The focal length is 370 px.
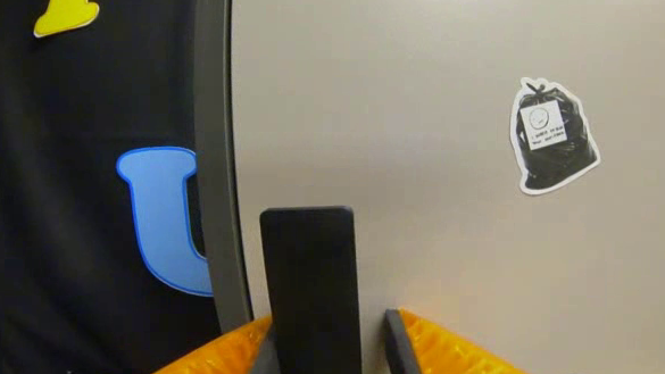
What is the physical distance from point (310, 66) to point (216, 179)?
0.208ft

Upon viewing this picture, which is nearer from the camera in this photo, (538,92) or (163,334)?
(538,92)

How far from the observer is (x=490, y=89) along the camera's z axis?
5.25 inches

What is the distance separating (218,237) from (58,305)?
754 millimetres

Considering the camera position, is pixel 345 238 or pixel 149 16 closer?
pixel 345 238

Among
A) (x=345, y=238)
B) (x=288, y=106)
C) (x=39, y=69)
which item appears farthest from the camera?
(x=39, y=69)

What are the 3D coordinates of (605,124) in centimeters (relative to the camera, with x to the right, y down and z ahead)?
(11.9, -2.8, 12.9)

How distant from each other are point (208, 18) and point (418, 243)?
0.14 meters

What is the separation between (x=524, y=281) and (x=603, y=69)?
0.371ft

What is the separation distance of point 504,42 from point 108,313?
805 mm

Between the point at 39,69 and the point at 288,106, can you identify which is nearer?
the point at 288,106

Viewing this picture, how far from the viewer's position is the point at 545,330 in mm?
143

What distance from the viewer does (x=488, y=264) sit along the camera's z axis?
0.14 meters

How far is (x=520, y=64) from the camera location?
0.13 meters

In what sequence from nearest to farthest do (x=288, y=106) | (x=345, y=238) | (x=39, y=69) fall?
(x=345, y=238) < (x=288, y=106) < (x=39, y=69)

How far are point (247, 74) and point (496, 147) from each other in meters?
0.10

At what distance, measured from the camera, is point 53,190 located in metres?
0.57

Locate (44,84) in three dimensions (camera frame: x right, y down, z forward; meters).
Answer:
(-0.570, -0.213, 0.546)

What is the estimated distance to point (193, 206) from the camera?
0.61 meters

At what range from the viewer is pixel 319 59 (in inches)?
5.43

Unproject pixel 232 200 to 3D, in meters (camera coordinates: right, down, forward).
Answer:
(-0.040, 0.007, 0.145)

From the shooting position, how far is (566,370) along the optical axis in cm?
14.5

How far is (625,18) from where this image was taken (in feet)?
0.39
